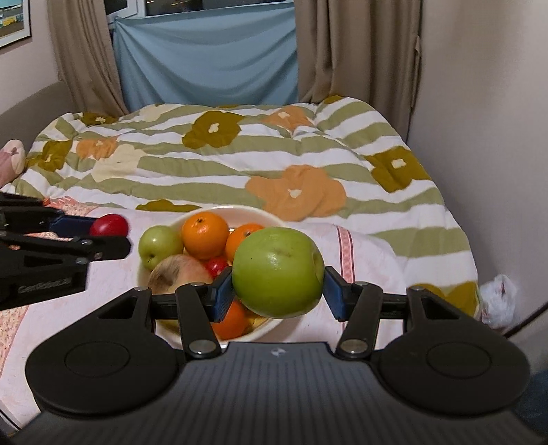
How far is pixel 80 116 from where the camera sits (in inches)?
43.43

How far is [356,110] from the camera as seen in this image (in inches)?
37.28

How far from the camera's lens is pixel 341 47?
0.914 m

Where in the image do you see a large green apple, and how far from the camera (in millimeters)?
[277,272], 113 millimeters

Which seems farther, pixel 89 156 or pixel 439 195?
pixel 89 156

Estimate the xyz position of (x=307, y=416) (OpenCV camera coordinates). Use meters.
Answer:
(0.006, 0.036, 0.038)

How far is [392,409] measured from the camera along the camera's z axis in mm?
36

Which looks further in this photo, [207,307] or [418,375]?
[207,307]

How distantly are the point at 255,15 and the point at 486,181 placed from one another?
1333 mm

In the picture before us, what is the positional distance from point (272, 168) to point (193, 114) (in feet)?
1.755

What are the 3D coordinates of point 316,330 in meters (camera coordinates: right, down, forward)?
(0.044, 0.114, 0.254)

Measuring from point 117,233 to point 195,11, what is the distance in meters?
1.495

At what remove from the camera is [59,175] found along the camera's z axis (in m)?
0.822

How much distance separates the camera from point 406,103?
3.652 ft

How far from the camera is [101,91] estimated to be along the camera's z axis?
3.886 ft

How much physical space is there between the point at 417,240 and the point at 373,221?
0.122 meters

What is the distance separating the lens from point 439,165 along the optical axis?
0.941m

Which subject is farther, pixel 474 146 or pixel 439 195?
pixel 474 146

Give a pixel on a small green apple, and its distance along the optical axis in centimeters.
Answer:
(159, 244), 26.4 centimeters

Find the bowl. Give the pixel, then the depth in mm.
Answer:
[239, 212], 346 mm

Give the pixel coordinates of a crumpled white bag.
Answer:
[498,298]
